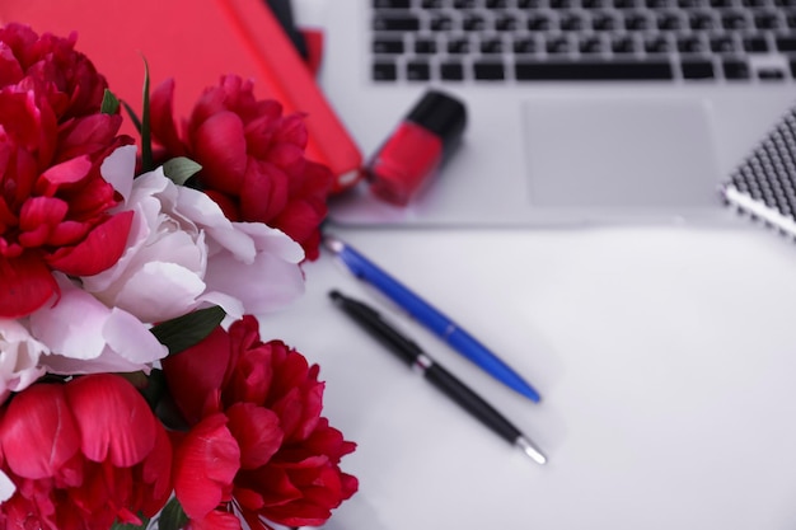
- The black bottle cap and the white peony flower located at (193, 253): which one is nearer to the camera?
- the white peony flower
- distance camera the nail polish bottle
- ~71.2 cm
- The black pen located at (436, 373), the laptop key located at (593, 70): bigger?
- the black pen
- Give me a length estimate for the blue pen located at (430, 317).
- ~13.5 cm
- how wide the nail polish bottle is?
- ~3.1 cm
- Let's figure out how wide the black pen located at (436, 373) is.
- ~0.9 cm
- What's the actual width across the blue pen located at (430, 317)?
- ~0.9 cm
